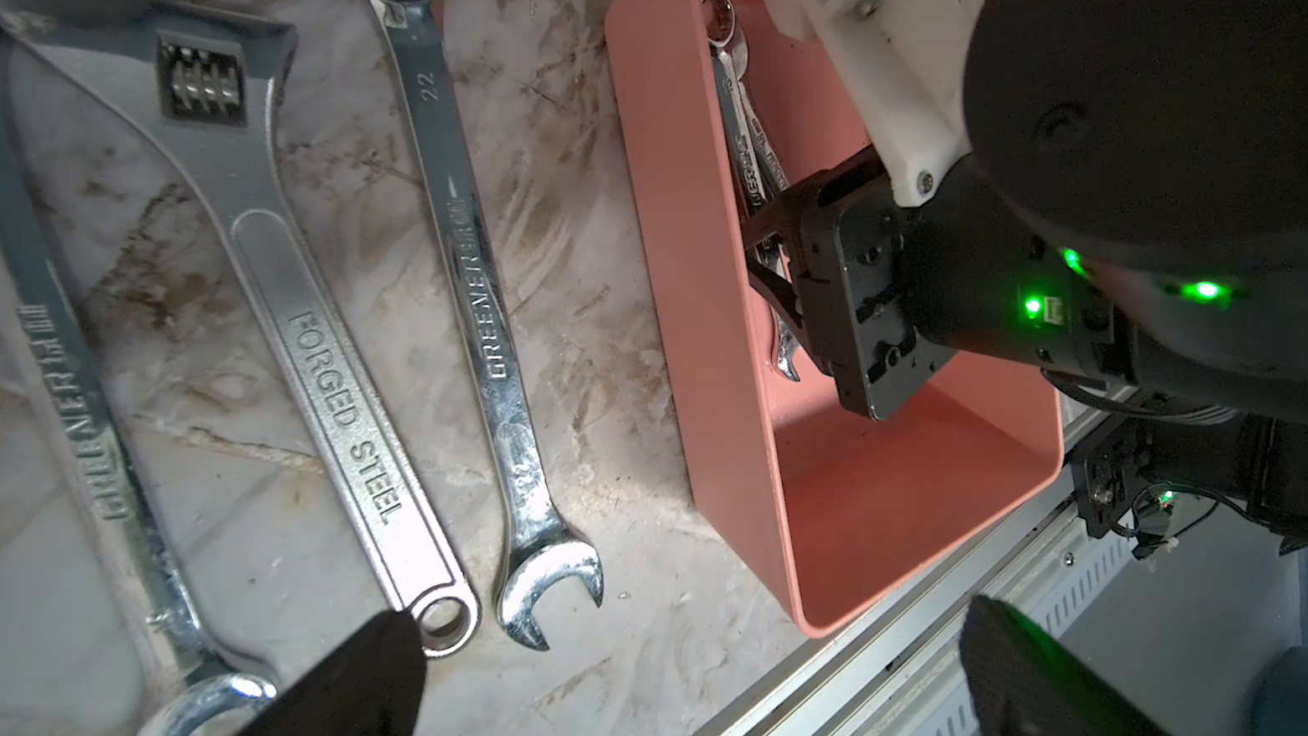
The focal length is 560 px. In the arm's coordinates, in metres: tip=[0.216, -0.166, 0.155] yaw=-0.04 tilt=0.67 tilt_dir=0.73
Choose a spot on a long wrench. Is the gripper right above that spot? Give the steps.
Long wrench: at (202, 683)
Going straight down, the gripper lands at: (513, 447)
Gap right in the image ~ -0.095 m
Gap up in the image ~ -0.060 m
Image right, in the arm's axes = (cos(yaw), sin(yaw)) = (cos(-0.04), sin(-0.04)) = (0.999, -0.040)
Image up, in the arm's axes = (-sin(yaw), cos(yaw)) = (0.040, 0.999)
Move = gap right * image right + gap up * image up = -0.095 * (0.999, -0.040) + (-0.060) * (0.040, 0.999) = (-0.097, -0.056) m
Target = tip + move = (0.216, -0.166) + (-0.097, -0.056) = (0.119, -0.222) m
Distance to move = sqrt((-0.097)**2 + (-0.056)**2) = 0.112 m
Lined up (within 0.02 m)? 0.112 >= 0.02, so no
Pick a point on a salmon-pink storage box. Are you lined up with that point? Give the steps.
Salmon-pink storage box: at (840, 498)
Going straight down, the gripper lands at: (513, 447)
Gap right in the image ~ 0.140 m
Gap up in the image ~ -0.034 m
Image right, in the arm's axes = (cos(yaw), sin(yaw)) = (cos(-0.04), sin(-0.04)) = (0.999, -0.040)
Image up, in the arm's axes = (-sin(yaw), cos(yaw)) = (0.040, 0.999)
Move = gap right * image right + gap up * image up = 0.140 * (0.999, -0.040) + (-0.034) * (0.040, 0.999) = (0.139, -0.040) m
Target = tip + move = (0.216, -0.166) + (0.139, -0.040) = (0.355, -0.206) m
Distance to move = sqrt(0.139**2 + (-0.040)**2) = 0.145 m
Lined up (within 0.02 m)? 0.145 >= 0.02, so no
